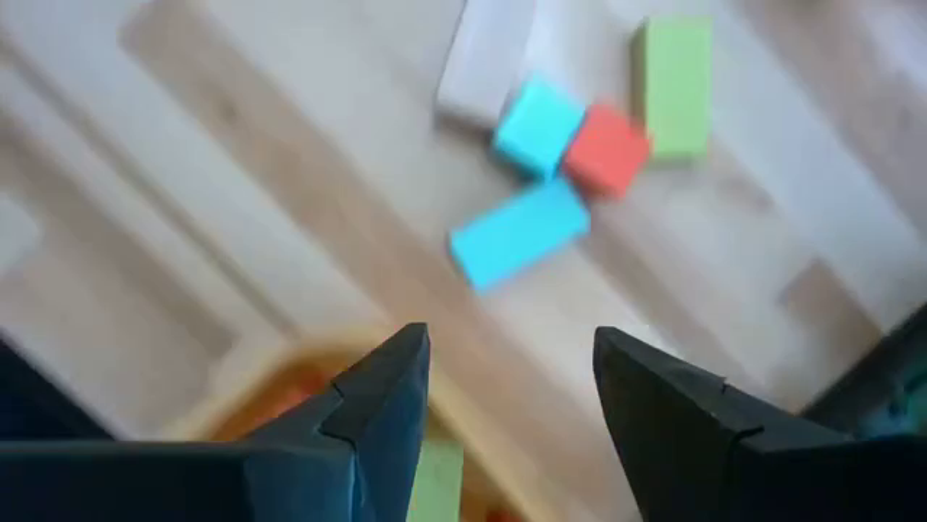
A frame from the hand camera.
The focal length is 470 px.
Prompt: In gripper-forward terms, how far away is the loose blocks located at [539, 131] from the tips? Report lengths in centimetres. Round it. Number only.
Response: 10

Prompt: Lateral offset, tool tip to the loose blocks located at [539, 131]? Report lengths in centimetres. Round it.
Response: right: 2

